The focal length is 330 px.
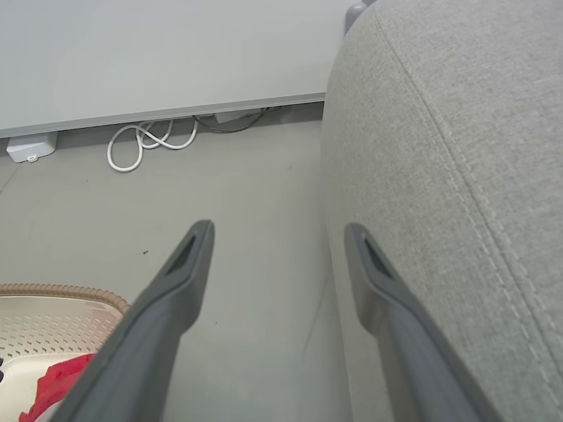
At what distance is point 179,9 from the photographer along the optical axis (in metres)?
0.54

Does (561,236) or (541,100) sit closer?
(561,236)

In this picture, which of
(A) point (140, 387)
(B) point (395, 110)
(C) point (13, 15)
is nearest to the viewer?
(A) point (140, 387)

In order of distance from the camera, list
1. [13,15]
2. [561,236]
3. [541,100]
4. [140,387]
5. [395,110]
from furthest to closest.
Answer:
1. [13,15]
2. [395,110]
3. [541,100]
4. [561,236]
5. [140,387]

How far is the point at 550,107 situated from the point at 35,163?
0.88 metres

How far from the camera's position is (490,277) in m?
0.12

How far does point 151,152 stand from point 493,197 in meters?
0.70

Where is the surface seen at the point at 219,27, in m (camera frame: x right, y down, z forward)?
(-0.107, -0.316, 0.568)

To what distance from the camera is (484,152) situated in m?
0.15

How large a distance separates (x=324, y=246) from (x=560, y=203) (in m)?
0.41

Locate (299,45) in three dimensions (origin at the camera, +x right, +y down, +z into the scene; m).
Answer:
(0.033, -0.303, 0.603)

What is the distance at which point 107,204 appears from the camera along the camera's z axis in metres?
0.62

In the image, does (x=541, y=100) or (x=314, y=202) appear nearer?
(x=541, y=100)

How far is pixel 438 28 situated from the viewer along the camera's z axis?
0.751 ft

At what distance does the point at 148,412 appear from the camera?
63 mm

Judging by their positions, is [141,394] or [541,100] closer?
[141,394]

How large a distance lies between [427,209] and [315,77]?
0.56m

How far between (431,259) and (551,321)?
0.168 ft

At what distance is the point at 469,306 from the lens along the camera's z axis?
0.13 metres

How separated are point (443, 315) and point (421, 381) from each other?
0.288 feet

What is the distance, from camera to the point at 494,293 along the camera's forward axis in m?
0.12

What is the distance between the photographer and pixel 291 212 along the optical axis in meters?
0.58

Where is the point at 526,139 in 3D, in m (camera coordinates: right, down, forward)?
(0.109, -0.032, 0.145)
